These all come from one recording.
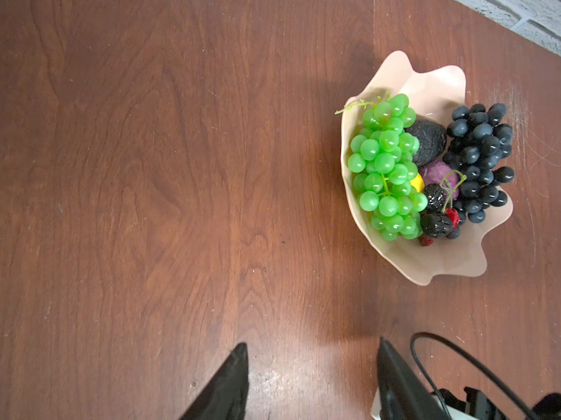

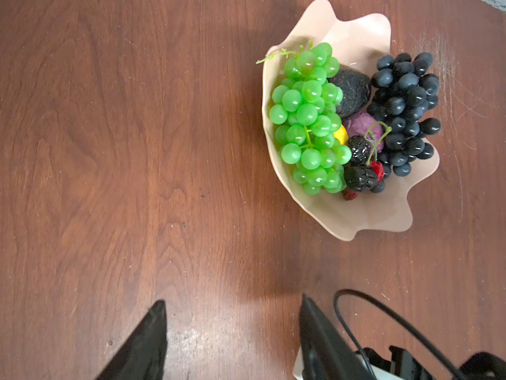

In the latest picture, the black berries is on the right.
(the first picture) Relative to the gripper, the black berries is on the right.
